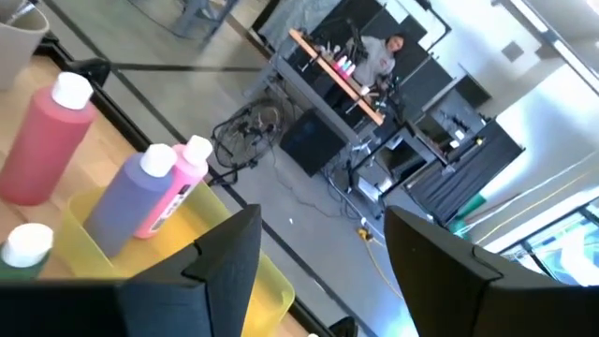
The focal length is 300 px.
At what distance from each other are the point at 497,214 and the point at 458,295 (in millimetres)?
5355

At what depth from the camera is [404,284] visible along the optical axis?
90 millimetres

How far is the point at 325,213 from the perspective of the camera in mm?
2672

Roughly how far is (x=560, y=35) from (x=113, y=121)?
16.375 feet

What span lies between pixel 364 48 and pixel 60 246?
3.709m

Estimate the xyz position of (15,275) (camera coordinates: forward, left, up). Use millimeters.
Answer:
(234, 219, -85)

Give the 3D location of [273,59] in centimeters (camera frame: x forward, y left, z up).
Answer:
(300.8, 24.1, 105.7)

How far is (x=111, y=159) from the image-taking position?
454 mm

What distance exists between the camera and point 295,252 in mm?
2020

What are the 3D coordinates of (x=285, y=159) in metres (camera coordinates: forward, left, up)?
(2.834, 0.113, 0.062)

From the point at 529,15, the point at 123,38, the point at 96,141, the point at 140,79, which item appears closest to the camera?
the point at 96,141

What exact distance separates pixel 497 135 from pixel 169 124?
14.791 ft

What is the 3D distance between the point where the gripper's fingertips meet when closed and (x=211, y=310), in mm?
56

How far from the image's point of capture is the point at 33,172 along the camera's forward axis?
30.8cm

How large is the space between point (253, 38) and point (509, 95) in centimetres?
384.3

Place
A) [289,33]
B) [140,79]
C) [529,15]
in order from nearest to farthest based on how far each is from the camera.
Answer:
[140,79], [289,33], [529,15]

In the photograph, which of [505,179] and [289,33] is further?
[505,179]

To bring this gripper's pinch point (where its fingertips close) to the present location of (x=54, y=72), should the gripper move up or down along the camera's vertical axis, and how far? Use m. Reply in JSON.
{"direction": "up", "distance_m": 0.171}

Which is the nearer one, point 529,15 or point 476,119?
point 476,119

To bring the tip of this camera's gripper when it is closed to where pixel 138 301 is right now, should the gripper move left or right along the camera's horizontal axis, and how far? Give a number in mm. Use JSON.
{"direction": "left", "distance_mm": 31}

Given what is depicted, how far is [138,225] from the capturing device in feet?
1.098

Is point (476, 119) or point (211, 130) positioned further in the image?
point (476, 119)

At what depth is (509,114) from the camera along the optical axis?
4.146 metres

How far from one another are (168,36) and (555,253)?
5260 mm

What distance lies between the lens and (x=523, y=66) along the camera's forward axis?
3.994 m

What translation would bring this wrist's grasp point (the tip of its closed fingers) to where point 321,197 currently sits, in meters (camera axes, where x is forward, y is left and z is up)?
(2.696, -0.205, -0.273)

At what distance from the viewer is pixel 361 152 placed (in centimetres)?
361.4
